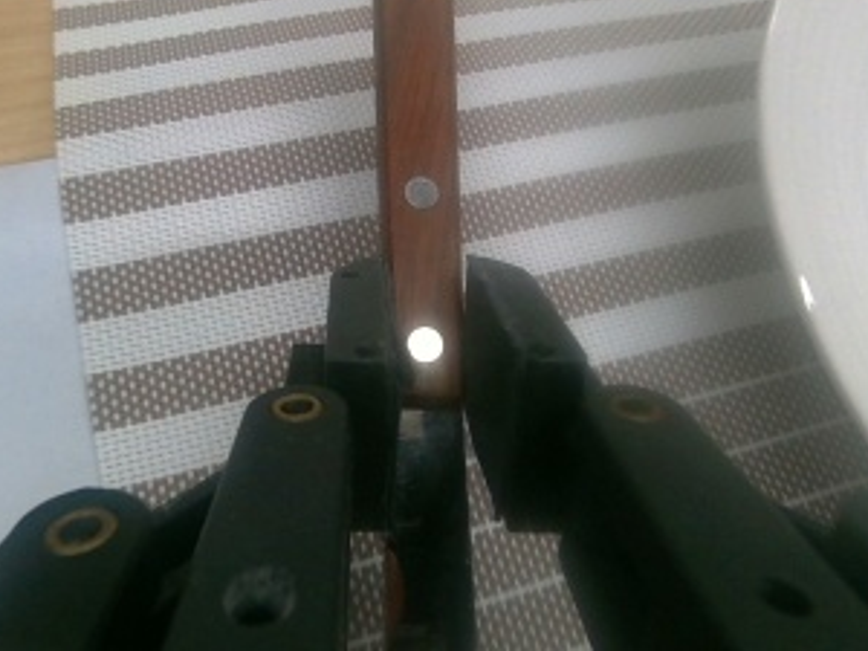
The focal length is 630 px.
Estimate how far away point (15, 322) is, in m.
0.127
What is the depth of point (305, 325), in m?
0.133
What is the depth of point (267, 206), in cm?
14.1
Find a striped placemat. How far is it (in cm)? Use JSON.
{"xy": [215, 94], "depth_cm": 15.2}
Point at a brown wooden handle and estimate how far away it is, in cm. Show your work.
Location: (415, 13)
Endpoints: (379, 183), (454, 181)
Size in pixels = √((454 − 379)² + (183 − 181)²) = 75 px
Actual size ≈ 1.3 cm
Distance from the camera = focal length × actual size ÷ size in pixels = 630 × 1.3 ÷ 75 = 10.9 cm
